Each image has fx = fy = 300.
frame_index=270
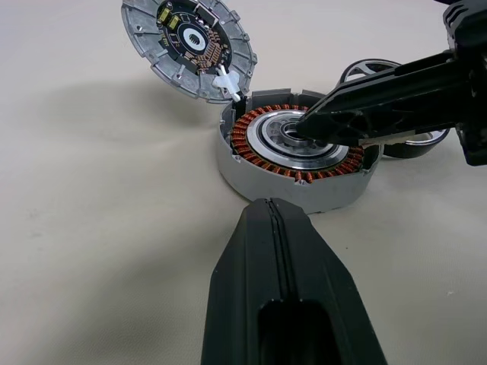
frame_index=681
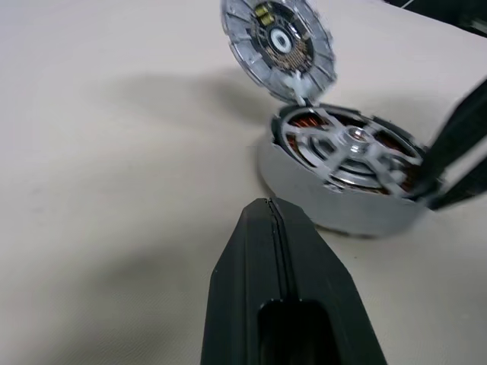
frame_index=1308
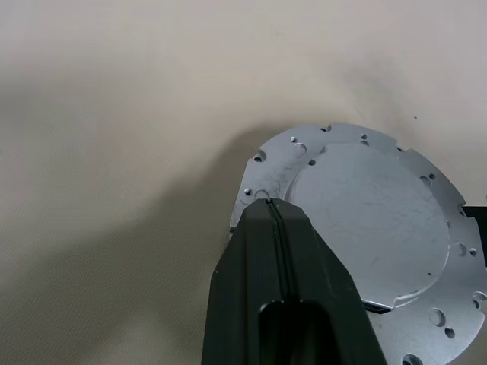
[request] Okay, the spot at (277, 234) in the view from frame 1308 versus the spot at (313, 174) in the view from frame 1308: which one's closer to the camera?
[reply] the spot at (277, 234) in the view from frame 1308
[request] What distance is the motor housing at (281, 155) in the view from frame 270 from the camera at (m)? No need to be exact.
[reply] 0.16 metres
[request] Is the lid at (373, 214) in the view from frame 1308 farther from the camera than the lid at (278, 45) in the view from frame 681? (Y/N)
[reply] N
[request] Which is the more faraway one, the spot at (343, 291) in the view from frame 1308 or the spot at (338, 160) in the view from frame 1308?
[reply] the spot at (338, 160) in the view from frame 1308
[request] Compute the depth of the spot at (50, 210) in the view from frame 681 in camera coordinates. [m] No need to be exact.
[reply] 0.13 metres
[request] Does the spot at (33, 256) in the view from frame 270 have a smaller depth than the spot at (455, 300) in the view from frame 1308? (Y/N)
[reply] N
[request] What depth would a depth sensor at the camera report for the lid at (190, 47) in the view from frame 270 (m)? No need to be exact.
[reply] 0.19 metres
